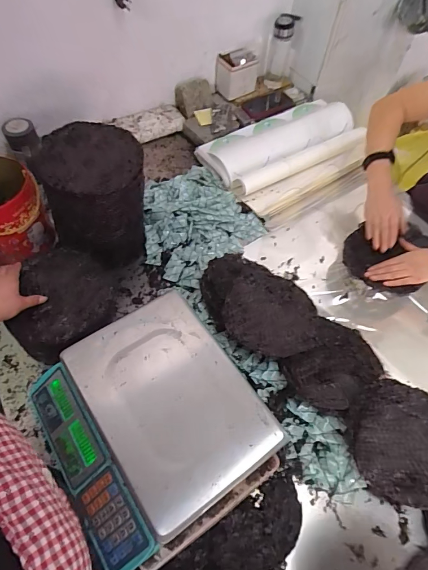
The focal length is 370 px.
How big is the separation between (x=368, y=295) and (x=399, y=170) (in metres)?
0.634

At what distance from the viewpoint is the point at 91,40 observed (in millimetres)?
980

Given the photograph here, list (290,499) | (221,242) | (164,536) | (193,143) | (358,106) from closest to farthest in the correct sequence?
1. (164,536)
2. (290,499)
3. (221,242)
4. (193,143)
5. (358,106)

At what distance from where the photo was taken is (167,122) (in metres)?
1.128

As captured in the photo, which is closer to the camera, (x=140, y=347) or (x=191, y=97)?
(x=140, y=347)

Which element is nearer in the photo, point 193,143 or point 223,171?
point 223,171

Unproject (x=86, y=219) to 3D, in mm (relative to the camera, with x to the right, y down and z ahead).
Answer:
(-255, -130, 730)

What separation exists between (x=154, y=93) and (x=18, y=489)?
3.815ft

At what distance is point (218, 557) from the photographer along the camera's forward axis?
1.873ft

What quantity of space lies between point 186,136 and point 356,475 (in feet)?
3.234

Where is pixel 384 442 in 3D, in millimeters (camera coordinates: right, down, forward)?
(300, 278, 646)

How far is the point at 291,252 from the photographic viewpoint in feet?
3.023

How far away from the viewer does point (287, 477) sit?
66.3 cm

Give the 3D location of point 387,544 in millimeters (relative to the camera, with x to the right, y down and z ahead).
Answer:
(298, 446, 629)

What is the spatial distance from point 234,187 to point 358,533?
819 mm

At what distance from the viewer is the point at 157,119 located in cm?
111.7

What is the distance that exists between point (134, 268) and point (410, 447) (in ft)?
2.218

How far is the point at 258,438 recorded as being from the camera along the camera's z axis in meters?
0.550

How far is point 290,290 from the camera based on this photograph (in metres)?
0.778

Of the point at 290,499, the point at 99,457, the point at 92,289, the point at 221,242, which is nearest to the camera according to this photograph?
the point at 99,457

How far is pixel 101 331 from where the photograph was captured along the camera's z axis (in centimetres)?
63.0

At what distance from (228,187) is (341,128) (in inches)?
15.80

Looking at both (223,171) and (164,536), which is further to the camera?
(223,171)
